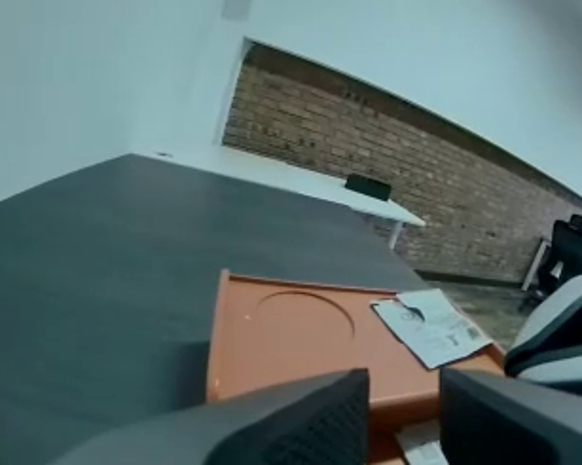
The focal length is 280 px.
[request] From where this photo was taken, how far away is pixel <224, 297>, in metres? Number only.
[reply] 0.22
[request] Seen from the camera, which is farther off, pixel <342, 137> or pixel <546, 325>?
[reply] pixel <342, 137>
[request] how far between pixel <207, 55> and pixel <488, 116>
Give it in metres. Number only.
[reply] 1.92
